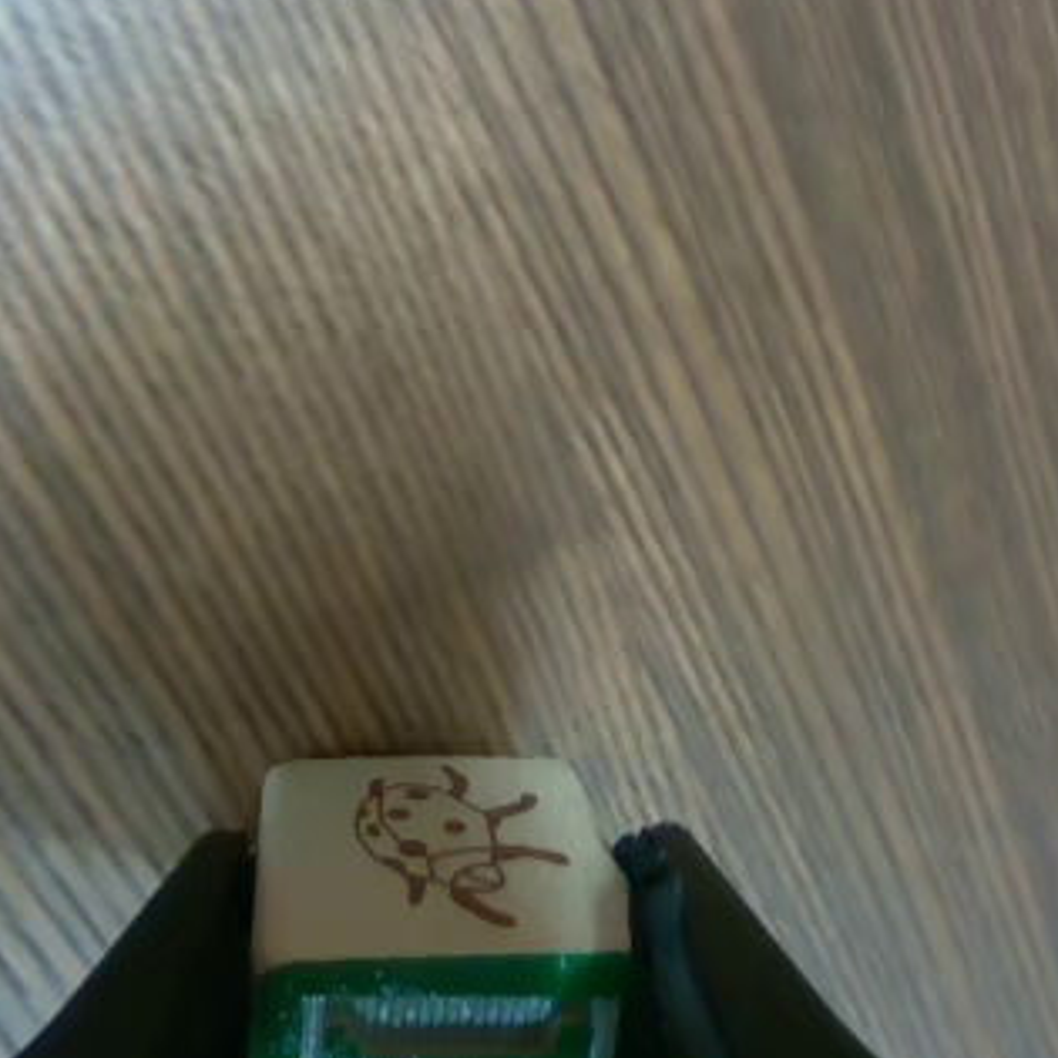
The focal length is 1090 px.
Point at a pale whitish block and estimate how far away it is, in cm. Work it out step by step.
Position in the image: (434, 858)
Edge pixels: (258, 866), (607, 849)
Size in the image = sqrt((607 - 258)^2 + (866 - 849)^2) = 349 px
Actual size ≈ 2.9 cm
Depth = focal length * actual size / size in the image = 1090 * 2.9 / 349 = 9.1 cm
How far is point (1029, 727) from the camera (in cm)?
13.9
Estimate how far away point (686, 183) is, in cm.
10.3
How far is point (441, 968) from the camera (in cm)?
7.9
